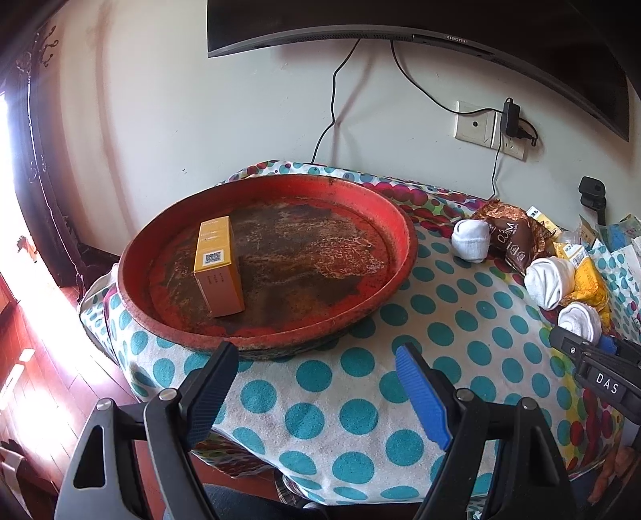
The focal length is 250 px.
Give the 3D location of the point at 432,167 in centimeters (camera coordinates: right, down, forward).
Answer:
(24.6, -23.1, 44.6)

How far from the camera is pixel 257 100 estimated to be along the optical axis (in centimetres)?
46.2

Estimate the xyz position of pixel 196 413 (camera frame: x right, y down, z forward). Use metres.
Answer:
(-0.040, 0.046, 0.065)

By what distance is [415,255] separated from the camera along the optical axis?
19.6cm

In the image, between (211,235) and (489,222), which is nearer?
(211,235)

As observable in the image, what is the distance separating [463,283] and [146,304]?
1.051ft

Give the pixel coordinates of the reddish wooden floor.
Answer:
[44,383]

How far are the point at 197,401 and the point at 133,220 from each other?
3.956ft

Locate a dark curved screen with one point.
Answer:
(401,20)

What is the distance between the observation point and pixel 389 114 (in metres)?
0.41

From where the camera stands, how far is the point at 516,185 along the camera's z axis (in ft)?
1.26

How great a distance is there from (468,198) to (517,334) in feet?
1.09

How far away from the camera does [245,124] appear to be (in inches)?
20.03

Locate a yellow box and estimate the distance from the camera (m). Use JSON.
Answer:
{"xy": [218, 266], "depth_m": 0.167}

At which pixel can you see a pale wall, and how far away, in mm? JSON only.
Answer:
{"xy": [168, 103], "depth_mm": 506}

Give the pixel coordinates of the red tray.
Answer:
(401, 235)

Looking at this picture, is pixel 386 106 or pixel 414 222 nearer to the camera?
pixel 414 222

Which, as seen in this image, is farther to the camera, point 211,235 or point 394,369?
point 211,235

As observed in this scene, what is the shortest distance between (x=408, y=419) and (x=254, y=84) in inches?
25.83

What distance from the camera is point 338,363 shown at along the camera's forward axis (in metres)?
0.16

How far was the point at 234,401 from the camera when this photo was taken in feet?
0.46

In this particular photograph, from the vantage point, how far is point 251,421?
130 millimetres
